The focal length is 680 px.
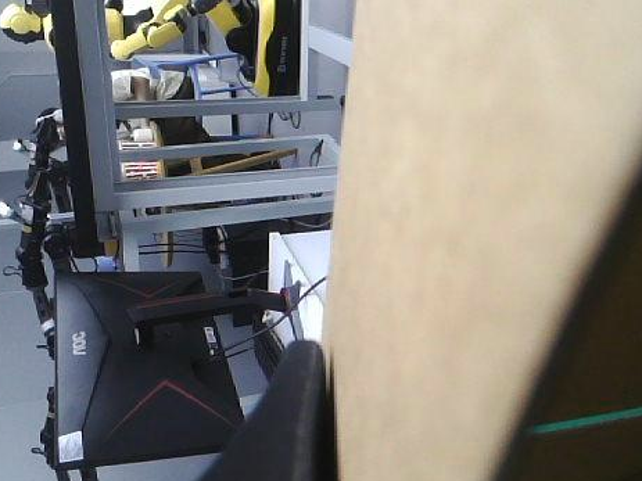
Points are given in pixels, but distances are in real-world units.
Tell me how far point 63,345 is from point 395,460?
1572 mm

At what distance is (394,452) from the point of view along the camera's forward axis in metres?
0.069

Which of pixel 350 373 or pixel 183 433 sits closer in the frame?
pixel 350 373

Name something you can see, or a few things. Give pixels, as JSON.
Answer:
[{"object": "board", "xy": [499, 187]}]

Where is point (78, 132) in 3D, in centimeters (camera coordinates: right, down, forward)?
(-58.5, -26.2, 165.7)

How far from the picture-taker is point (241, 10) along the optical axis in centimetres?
300.4

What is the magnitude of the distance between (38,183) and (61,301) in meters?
0.479

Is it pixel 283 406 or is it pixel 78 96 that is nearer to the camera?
pixel 283 406

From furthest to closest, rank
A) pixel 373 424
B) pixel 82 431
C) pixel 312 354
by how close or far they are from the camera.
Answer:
pixel 82 431 > pixel 312 354 > pixel 373 424

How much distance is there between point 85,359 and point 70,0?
792mm

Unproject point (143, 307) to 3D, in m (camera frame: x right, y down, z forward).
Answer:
(-0.398, 0.149, 1.558)

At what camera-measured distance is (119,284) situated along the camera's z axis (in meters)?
1.726

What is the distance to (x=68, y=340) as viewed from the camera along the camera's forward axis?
1.539 metres

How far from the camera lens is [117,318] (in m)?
1.613

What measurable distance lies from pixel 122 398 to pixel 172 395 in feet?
0.317

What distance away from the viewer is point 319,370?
0.104 meters

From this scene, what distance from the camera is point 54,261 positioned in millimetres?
1867

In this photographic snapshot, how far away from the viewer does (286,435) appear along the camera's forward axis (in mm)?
86
